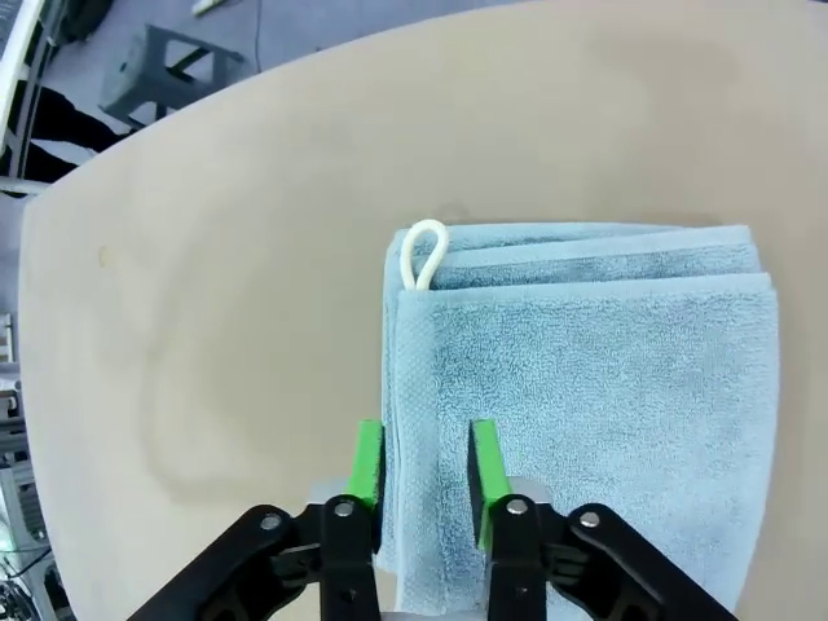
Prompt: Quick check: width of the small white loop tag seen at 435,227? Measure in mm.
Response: I'd say 19 millimeters.

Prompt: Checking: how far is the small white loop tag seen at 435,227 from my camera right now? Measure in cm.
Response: 20.2 centimeters, roughly.

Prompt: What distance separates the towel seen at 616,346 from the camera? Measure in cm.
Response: The camera is 18.2 centimeters from the towel seen at 616,346.

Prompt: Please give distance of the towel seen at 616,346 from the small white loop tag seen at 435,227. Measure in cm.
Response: I'd say 9.3 centimeters.

